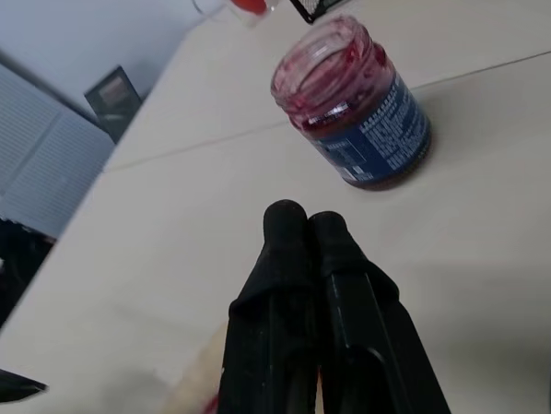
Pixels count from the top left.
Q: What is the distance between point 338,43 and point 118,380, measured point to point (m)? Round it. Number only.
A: 0.29
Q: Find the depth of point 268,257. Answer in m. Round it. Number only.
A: 0.08
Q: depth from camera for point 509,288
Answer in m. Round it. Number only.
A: 0.14
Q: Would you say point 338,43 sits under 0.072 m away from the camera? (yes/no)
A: no
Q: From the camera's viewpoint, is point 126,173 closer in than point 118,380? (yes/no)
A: no
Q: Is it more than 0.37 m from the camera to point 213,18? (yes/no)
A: yes
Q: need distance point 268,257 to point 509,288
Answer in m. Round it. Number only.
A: 0.11
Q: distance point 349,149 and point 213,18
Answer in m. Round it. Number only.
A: 0.68
